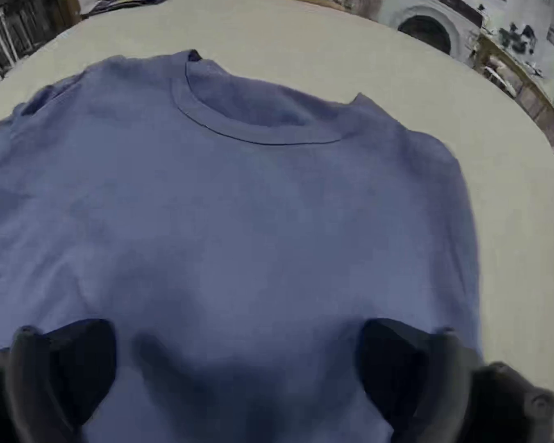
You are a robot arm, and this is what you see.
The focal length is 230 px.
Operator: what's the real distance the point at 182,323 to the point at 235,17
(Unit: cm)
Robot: 50.7 cm.
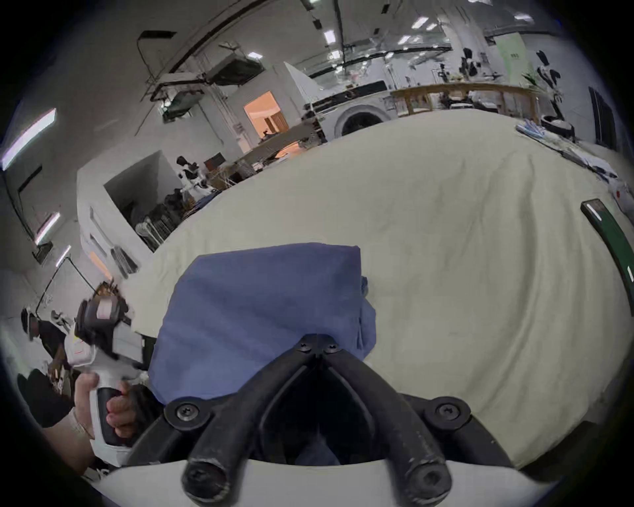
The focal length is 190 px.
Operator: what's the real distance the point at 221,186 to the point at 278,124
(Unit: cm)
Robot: 301.2 cm.
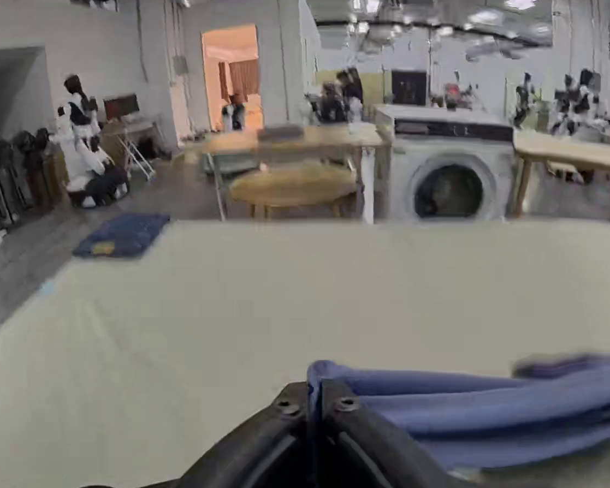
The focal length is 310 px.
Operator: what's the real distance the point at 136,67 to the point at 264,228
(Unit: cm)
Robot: 582.4 cm.
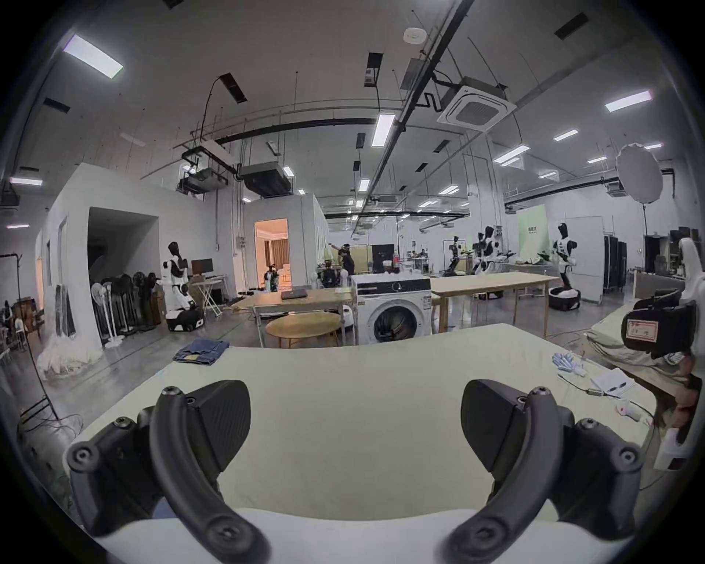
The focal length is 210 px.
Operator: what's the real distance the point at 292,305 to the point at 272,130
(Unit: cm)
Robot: 367.0 cm.
